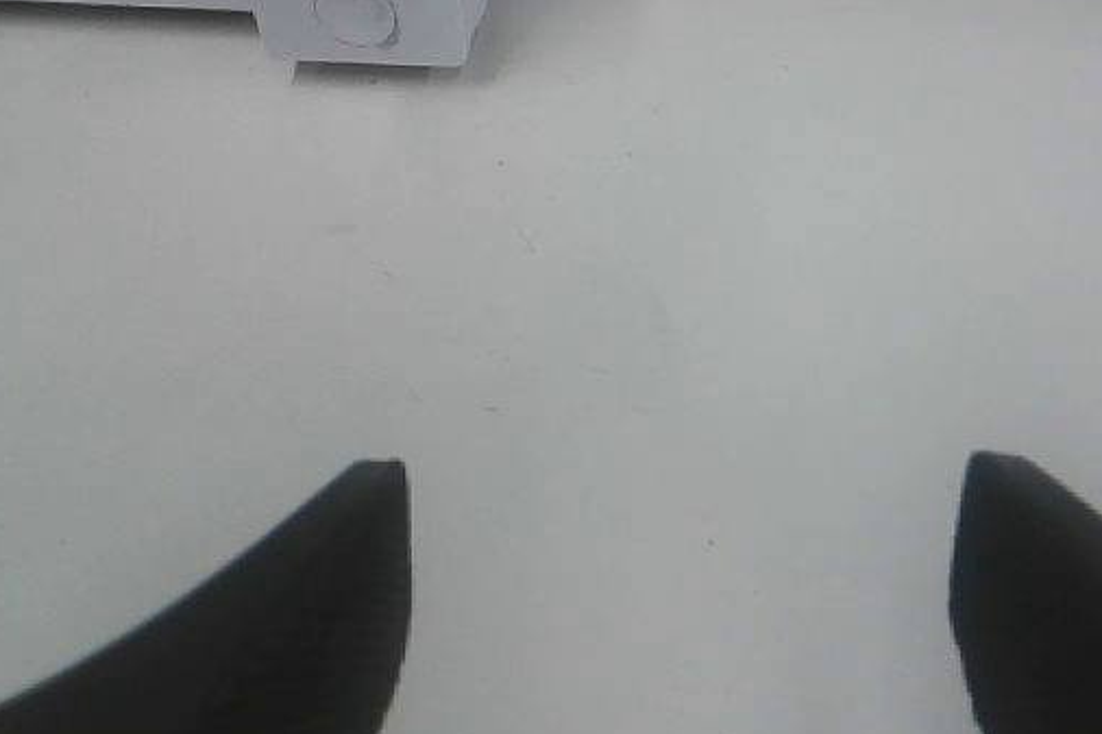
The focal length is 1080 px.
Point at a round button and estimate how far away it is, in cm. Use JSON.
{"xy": [358, 11], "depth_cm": 49.1}
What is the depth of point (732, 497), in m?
0.392
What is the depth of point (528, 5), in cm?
57.5
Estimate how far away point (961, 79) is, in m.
0.549
